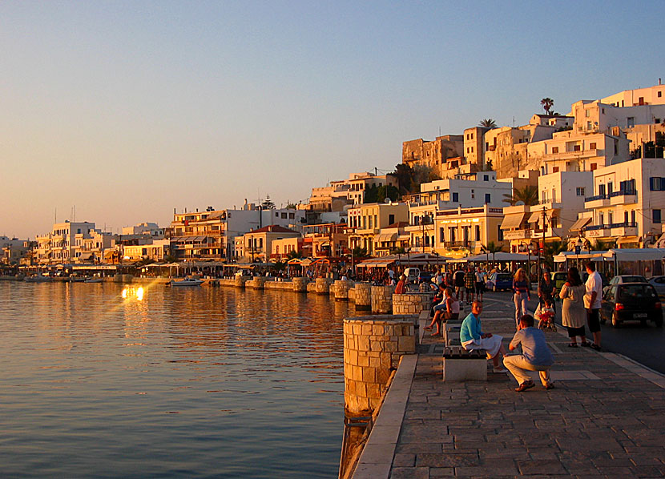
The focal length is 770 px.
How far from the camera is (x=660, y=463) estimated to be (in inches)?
285

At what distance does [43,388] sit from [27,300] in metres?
59.3

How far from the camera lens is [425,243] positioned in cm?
7919

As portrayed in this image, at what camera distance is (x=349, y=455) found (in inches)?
482

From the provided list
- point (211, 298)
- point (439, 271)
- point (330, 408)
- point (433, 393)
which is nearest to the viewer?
point (433, 393)

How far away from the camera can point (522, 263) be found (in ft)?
200

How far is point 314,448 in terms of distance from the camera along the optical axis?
14211 mm

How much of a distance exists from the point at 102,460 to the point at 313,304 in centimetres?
4285

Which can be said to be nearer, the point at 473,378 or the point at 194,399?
the point at 473,378

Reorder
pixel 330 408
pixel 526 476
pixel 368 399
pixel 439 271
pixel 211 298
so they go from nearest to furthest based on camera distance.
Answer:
pixel 526 476, pixel 368 399, pixel 330 408, pixel 439 271, pixel 211 298

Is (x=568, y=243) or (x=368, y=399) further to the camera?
(x=568, y=243)

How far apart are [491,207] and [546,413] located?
63697 mm

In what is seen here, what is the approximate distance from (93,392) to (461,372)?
12.0 meters

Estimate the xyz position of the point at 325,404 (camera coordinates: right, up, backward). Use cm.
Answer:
(-16, -383, -1791)

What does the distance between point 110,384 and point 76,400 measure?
7.96 ft

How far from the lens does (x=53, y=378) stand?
23.0 m

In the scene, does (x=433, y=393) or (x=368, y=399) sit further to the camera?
(x=368, y=399)

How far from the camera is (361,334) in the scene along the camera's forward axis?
48.8 feet

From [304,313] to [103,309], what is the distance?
64.5 feet

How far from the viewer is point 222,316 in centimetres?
4778

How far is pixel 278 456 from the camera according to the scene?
1374cm

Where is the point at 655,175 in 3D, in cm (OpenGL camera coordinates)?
(2170, 427, -5191)

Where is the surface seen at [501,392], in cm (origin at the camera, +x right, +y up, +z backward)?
(246, -223, -1130)
